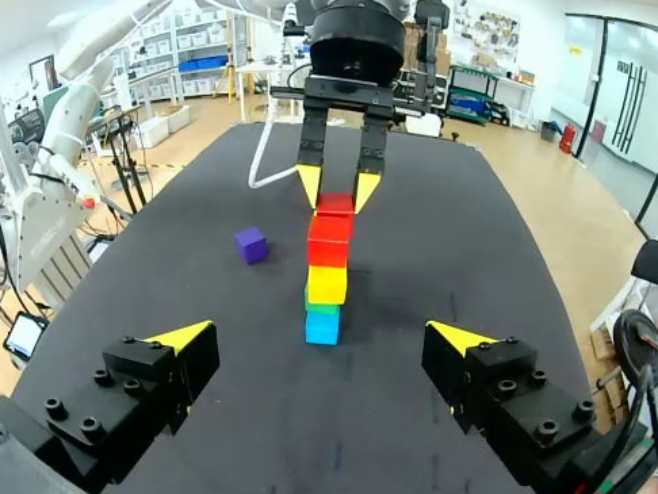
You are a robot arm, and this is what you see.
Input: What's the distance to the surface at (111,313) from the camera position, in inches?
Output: The camera is 10.7 inches from the surface at (111,313).
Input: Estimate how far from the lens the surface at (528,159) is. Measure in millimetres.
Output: Close to 2451 millimetres.
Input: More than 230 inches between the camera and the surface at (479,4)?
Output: no
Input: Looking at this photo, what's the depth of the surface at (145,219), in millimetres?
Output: Depth: 405 millimetres.
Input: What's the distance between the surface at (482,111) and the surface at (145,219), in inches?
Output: Close to 163.6 inches.
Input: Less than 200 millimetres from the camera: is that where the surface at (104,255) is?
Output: no
